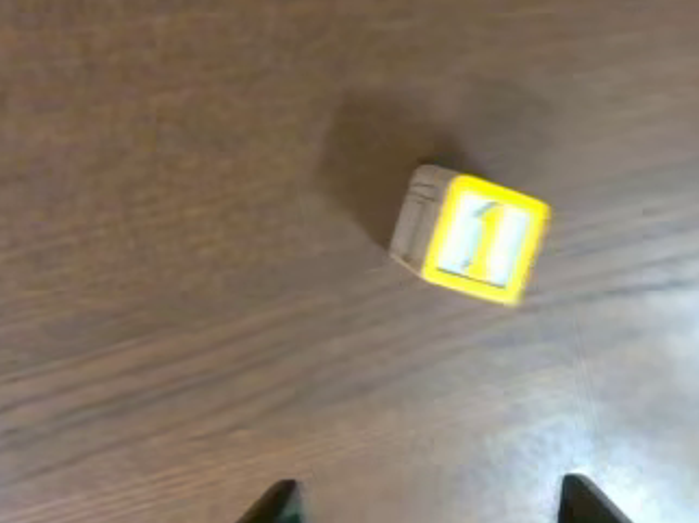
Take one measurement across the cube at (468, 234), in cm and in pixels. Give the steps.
Real span ≈ 3.0 cm
Edges: (451, 286), (486, 181)
Span in pixels = √((486 − 451)² + (286 − 181)²) = 111 px
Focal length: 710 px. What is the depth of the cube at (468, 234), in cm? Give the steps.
Depth = focal length × real span / span in pixels = 710 × 3.0 / 111 = 19.2 cm
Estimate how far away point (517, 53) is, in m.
0.214
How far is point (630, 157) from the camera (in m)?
0.236
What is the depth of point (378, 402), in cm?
22.4
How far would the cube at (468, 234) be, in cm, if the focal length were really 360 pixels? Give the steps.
Depth = focal length × real span / span in pixels = 360 × 3.0 / 111 = 9.7 cm
